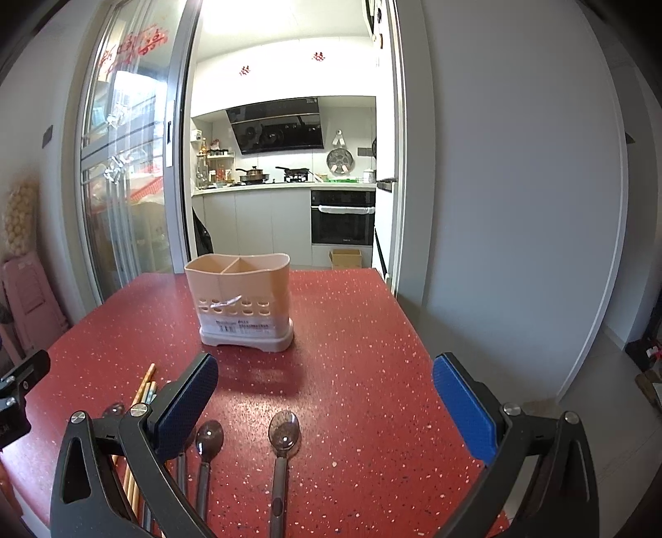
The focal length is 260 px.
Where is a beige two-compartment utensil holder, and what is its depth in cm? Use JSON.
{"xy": [242, 304], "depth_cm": 34.1}
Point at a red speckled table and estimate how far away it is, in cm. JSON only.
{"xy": [352, 352], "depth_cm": 37.1}
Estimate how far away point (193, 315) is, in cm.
46.3
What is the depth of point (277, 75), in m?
1.654
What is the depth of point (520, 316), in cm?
55.6
